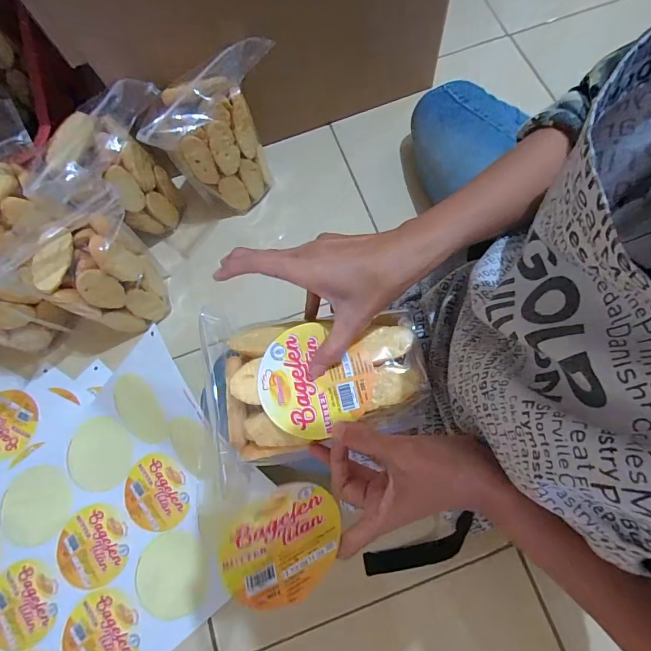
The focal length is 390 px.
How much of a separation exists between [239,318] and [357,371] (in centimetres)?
36.5

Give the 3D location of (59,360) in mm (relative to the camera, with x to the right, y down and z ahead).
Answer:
(-402, 52, 608)

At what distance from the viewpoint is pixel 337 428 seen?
318 mm

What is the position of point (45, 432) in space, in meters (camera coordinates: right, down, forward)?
(-0.402, 0.153, 0.581)

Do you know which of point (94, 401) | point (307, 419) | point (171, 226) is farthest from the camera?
point (171, 226)

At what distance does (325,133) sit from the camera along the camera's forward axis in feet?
2.266

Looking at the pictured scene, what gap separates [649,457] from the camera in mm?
145

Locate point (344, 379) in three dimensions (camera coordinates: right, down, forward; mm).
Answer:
(16, 45, 326)

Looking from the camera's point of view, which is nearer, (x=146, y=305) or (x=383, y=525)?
(x=383, y=525)

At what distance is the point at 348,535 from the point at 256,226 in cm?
50.3

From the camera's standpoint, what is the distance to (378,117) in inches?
27.19

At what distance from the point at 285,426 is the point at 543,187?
0.941 feet

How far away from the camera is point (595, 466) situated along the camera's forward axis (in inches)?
6.33

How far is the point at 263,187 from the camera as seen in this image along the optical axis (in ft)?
2.098

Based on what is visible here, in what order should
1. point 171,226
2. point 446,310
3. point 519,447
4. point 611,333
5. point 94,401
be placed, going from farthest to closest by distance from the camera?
point 171,226, point 94,401, point 446,310, point 519,447, point 611,333

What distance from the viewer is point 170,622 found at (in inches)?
19.81

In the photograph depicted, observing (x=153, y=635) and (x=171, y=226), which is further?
(x=171, y=226)

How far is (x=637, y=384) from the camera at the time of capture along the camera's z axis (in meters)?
0.157

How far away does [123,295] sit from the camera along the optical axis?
20.39 inches

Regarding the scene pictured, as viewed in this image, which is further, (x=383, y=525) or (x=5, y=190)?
(x=5, y=190)

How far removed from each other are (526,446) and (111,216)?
1.612 ft

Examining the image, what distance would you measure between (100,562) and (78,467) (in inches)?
4.97

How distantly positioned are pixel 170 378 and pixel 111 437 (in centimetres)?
15.9
